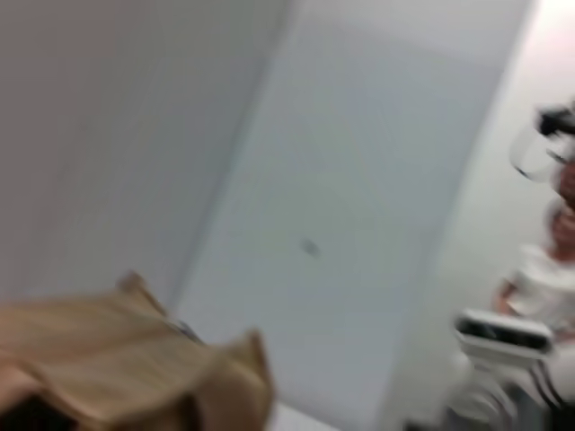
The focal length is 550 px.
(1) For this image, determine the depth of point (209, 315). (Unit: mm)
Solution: 933 millimetres
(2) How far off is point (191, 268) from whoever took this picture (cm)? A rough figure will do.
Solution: 93 centimetres
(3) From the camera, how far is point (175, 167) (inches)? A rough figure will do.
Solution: 31 inches
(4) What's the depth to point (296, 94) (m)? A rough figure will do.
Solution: 0.90 metres
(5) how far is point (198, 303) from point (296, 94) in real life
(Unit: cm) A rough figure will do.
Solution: 39 centimetres
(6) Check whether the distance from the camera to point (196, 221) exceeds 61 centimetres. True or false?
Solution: True
